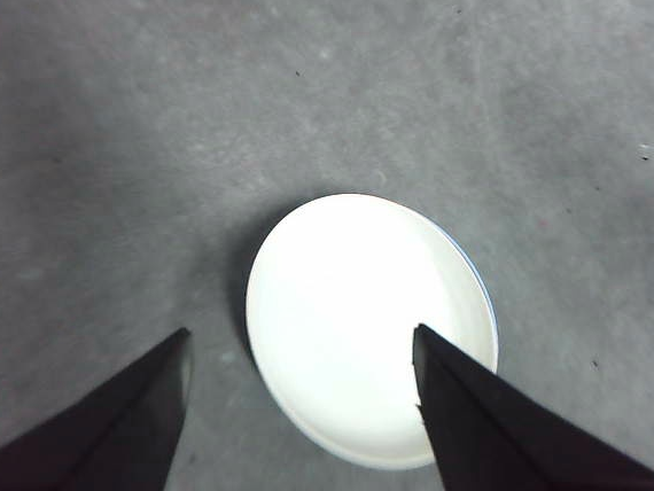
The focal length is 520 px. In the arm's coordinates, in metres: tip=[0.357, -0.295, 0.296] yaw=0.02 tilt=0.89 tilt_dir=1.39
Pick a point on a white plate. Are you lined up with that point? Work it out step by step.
White plate: pixel (371, 325)
Spot straight below the gripper: (214, 452)
Gap right in the picture ≈ 0.115 m
Gap up in the picture ≈ 0.092 m
Picture right, in the arm's axes = (cos(yaw), sin(yaw)) = (cos(0.02), sin(0.02)) = (1.000, 0.020)
Picture up, in the arm's axes = (-sin(yaw), cos(yaw)) = (-0.020, 1.000)
Move = gap right · picture right + gap up · picture up = 0.115 · (1.000, 0.020) + 0.092 · (-0.020, 1.000) = (0.113, 0.094) m
Target = tip + move = (0.357, -0.295) + (0.113, 0.094) = (0.470, -0.201) m
Distance to move = √(0.113² + 0.094²) = 0.147 m
Lined up (within 0.02 m)? 0.147 ≥ 0.02, so no
